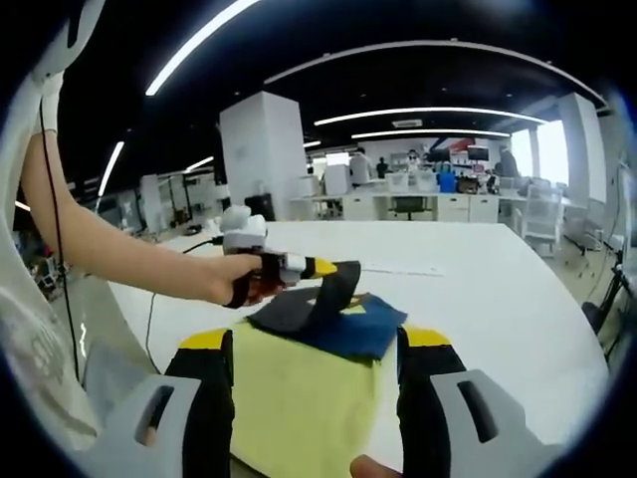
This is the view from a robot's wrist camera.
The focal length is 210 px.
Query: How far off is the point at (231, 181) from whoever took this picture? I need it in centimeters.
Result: Close to 336.4 centimeters.
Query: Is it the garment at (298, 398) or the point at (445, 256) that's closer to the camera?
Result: The garment at (298, 398) is closer to the camera.
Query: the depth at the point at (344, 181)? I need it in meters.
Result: The depth is 2.619 meters.
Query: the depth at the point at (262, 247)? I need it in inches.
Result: 11.8 inches.
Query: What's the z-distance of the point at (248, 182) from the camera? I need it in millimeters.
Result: I'd say 3194 millimeters.
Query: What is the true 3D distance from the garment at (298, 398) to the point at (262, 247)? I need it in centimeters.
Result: I'd say 24.0 centimeters.
